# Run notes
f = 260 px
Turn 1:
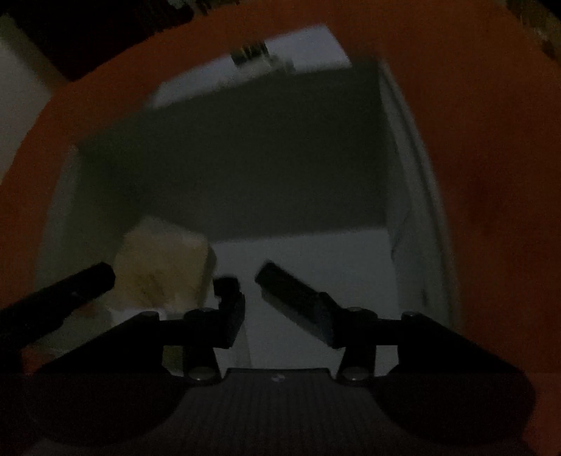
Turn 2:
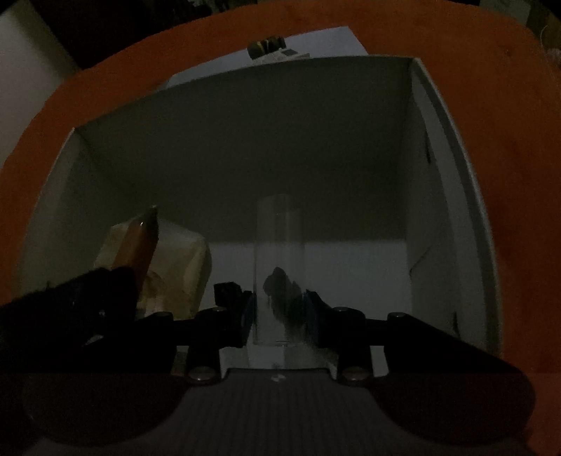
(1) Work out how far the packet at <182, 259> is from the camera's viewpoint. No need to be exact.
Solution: 24 cm.
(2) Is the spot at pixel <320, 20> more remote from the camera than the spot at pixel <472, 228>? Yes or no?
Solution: Yes.
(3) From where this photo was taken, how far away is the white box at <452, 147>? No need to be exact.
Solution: 11 cm.
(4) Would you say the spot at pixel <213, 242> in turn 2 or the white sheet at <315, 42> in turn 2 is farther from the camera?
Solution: The white sheet at <315, 42> in turn 2.
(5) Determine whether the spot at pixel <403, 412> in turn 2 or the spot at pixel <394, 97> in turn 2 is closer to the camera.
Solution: The spot at pixel <403, 412> in turn 2.
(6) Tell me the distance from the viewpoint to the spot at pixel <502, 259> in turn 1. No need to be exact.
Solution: 23 cm.
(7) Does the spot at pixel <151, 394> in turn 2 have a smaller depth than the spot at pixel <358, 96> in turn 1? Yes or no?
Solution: Yes.
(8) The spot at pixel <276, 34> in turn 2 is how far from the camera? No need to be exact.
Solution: 44 cm.
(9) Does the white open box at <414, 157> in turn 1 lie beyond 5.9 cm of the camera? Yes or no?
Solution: Yes.
